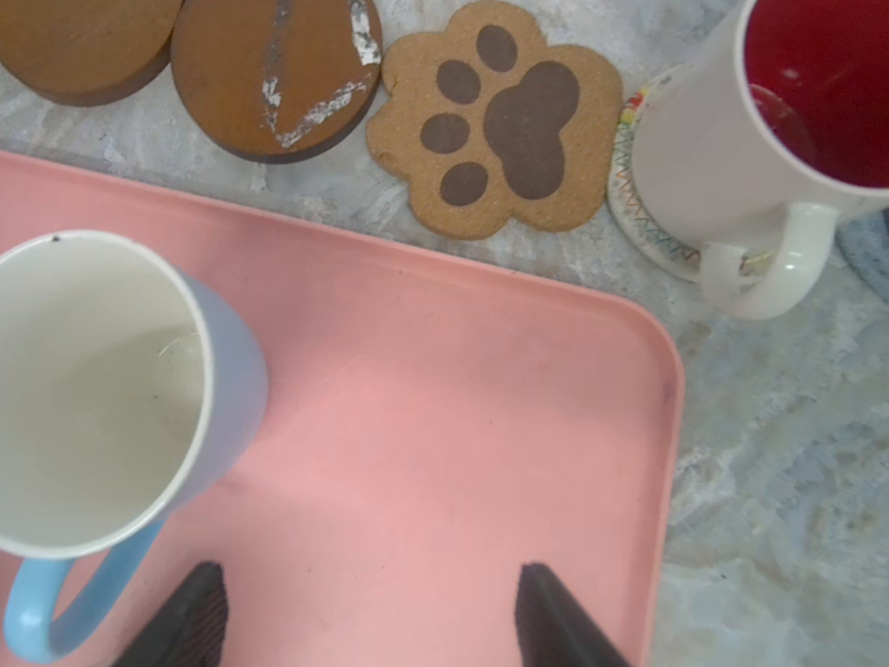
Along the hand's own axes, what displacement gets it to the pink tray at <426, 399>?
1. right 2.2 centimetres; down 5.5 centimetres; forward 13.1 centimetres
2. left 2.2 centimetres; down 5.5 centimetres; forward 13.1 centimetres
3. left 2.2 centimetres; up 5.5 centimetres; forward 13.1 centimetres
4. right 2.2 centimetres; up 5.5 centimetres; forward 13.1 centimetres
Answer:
1
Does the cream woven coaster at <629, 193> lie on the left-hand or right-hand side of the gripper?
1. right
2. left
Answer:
1
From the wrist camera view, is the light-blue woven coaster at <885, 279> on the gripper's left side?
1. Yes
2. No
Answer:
2
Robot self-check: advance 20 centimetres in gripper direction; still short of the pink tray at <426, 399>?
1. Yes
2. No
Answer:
2
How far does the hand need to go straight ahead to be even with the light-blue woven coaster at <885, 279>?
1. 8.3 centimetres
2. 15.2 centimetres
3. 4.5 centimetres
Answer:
2
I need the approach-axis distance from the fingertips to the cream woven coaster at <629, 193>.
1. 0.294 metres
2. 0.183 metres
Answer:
2
